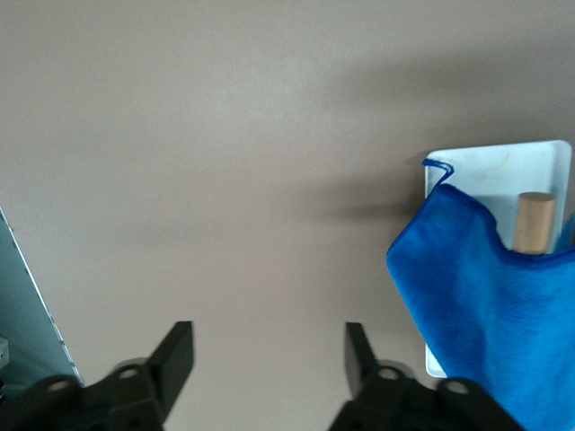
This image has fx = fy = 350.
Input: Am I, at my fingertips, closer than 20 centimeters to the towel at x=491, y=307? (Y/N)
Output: Y
